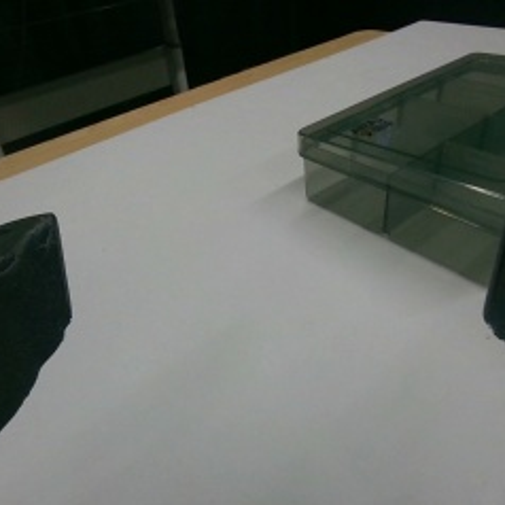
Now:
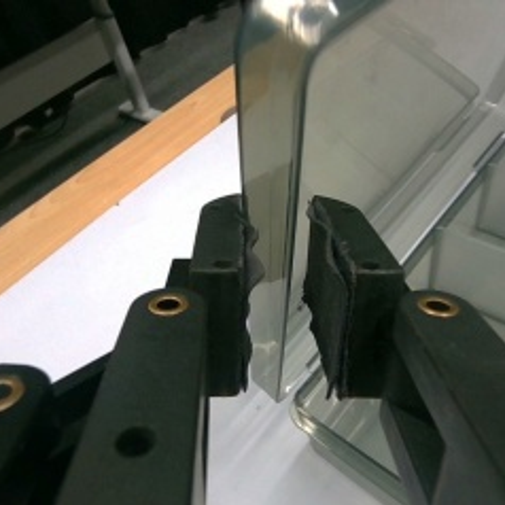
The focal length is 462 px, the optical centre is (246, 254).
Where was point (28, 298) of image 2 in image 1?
[126, 139]
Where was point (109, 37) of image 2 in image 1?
[173, 63]
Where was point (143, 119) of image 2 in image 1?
hidden
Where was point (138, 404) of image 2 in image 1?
on the gripper
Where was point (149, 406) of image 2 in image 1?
on the gripper
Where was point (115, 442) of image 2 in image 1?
on the gripper
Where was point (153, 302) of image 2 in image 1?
on the gripper
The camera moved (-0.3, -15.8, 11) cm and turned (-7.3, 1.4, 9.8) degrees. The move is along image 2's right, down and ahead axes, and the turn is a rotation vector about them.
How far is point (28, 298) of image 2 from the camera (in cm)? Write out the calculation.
In image 1: (126, 139)
Lens distortion: small
Corrected for the turn = (126, 139) rotated by (7.3, -1.4, -9.8) degrees = (85, 98)
Disparity in y = 98 − 298 = -200 px
Pixels from centre = 98 − 254 = -156 px
Depth = (focal length × move down − pixels from centre × move ahead) / disparity = (462 × (-15.8) − (-156) × 11) / (-200) = (-7299.6 − (-1716)) / (-200) = -5583.6 / (-200) = 27.9 cm
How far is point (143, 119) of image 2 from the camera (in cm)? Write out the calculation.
In image 1: hidden, so can't triangulate
Estimated depth ≈ 176.2 cm
